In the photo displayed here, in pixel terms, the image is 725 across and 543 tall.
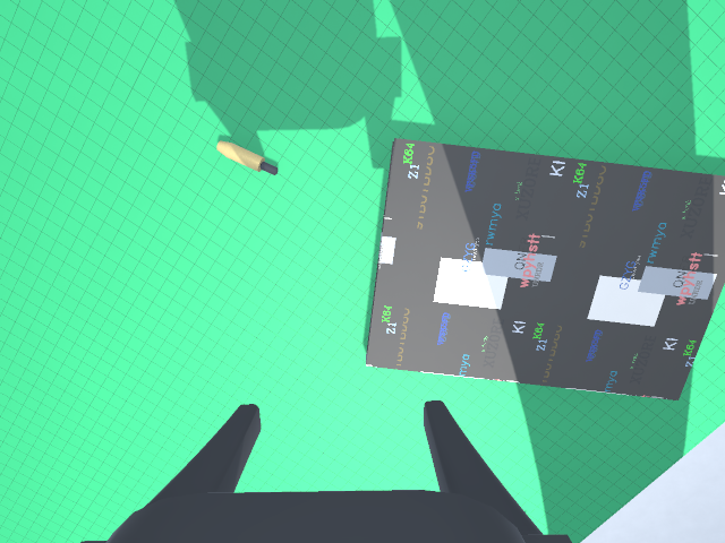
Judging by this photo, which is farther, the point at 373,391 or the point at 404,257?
the point at 373,391

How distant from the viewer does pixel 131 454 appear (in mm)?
291

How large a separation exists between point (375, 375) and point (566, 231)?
16.7cm

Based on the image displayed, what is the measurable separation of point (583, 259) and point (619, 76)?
4.49 inches

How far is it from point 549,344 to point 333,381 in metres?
0.160

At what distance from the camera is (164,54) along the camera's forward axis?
214 mm

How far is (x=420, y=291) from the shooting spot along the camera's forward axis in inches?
9.06

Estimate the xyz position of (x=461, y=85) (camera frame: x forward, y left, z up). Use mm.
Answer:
(215, -62, 117)

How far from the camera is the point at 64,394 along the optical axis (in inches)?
10.94

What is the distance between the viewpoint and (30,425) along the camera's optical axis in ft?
0.940

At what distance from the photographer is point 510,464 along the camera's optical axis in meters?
0.285

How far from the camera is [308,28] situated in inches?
8.23

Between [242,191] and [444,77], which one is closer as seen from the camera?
[444,77]

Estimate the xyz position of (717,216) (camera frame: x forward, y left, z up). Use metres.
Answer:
(0.214, -0.221, 0.034)

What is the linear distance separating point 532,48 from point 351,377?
0.253 metres

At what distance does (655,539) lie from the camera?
1.371 metres

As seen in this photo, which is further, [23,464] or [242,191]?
[23,464]
